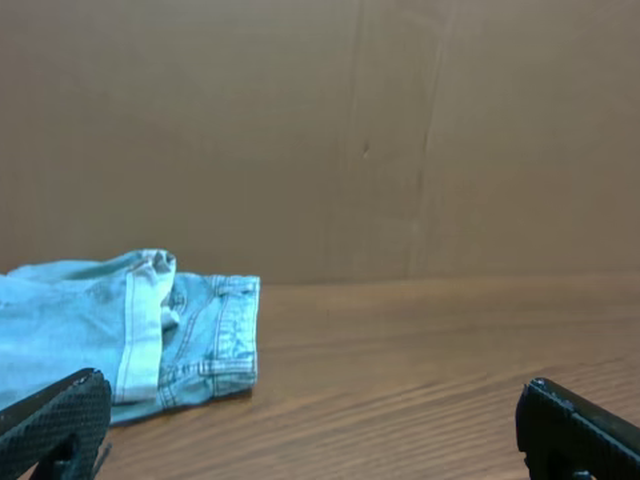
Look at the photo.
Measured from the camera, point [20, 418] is 7 centimetres away.
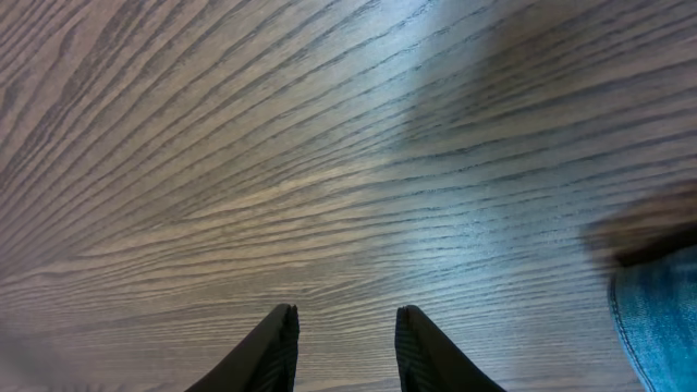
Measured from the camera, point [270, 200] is 20 centimetres away.
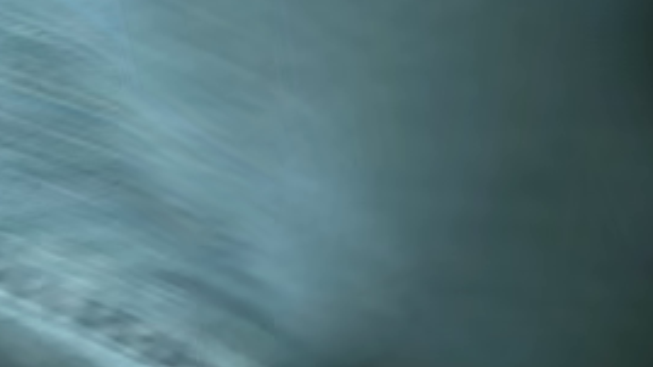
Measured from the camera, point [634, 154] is 9 centimetres away.
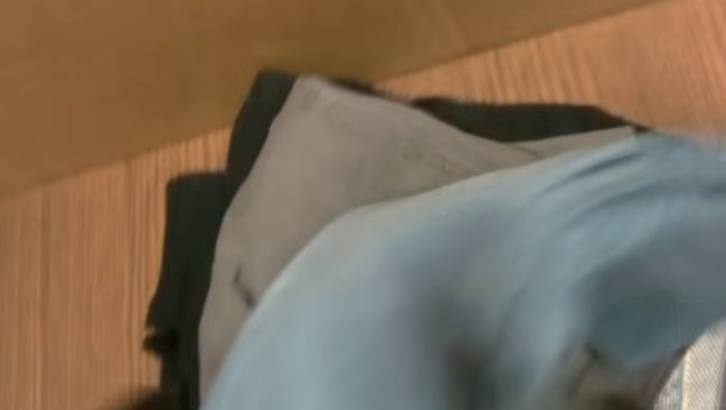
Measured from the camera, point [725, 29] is 39 centimetres away.
